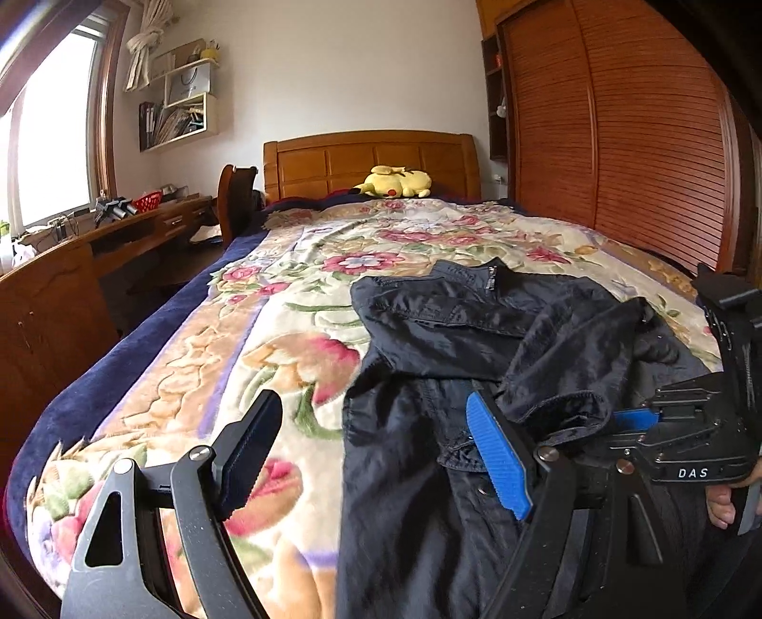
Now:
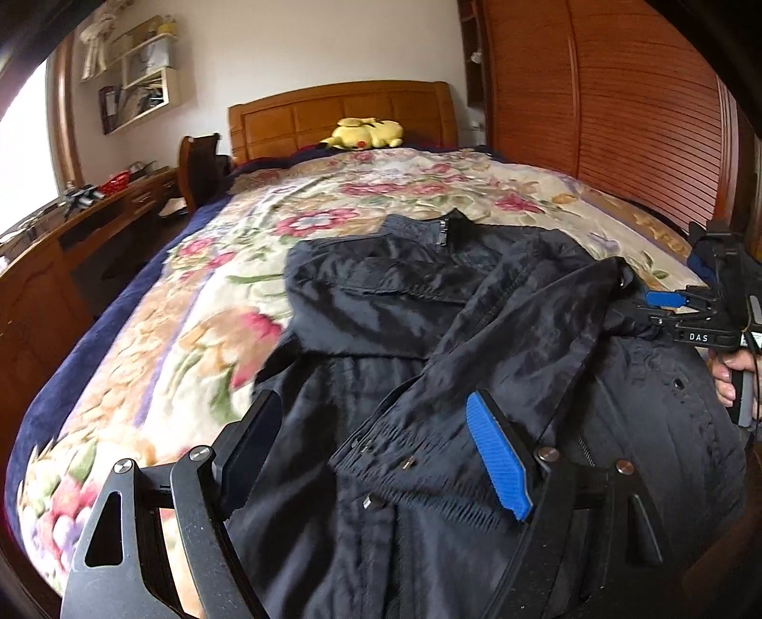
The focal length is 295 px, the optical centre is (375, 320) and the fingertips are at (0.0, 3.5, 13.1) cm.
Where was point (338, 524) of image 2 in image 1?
[460, 511]
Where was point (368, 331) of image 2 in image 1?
[447, 357]
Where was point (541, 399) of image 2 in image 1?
[600, 402]
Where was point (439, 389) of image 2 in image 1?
[522, 400]
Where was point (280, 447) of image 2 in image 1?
[394, 451]
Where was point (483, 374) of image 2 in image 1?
[550, 388]
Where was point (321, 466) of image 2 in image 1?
[433, 465]
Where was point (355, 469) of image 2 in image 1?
[461, 467]
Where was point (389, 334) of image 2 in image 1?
[465, 360]
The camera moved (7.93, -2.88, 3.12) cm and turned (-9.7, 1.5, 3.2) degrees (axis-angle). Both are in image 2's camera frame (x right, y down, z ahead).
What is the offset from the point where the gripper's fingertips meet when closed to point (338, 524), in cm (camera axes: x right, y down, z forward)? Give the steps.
Match in image 1: (460, 511)
Lens distortion: too large to triangulate
Estimated depth ≈ 14.6 cm
Right of the camera ≈ -2.2 cm
Down from the camera ≈ 12.3 cm
From the fingertips = (right, down, depth) - fingertips = (-2.2, 12.3, 14.6) - (0.0, 3.5, 13.1) = (-2.2, 8.8, 1.5) cm
Would the fingertips close on that exact spot? no
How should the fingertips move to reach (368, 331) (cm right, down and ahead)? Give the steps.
Match in image 1: (447, 357)
Lens distortion: small
With the camera's turn undone = (447, 357) rotated by (9.7, -1.5, -3.2) degrees = (439, 303)
Parallax in x = 439 - 368 = 71 px
Pixels from centre = 439 - 375 = 64 px
Depth = (focal length × move right - pixels from centre × move ahead) / parallax = (295 × 7.93 - 64 × 3.12) / 71 = (2339.35 - 199.68) / 71 = 2139.67 / 71 = 30.1 cm
Right of the camera = (x - centre x) × depth / focal length = (368 - 375) × 30.1 / 295 = -0.7 cm
Down from the camera = (y - centre y) × depth / focal length = (331 - 320) × 30.1 / 295 = 1.1 cm
From the fingertips = (right, down, depth) - fingertips = (-0.7, 1.1, 30.1) - (0.0, 3.5, 13.1) = (-0.7, -2.4, 17.0) cm
Would the fingertips close on that exact spot? no
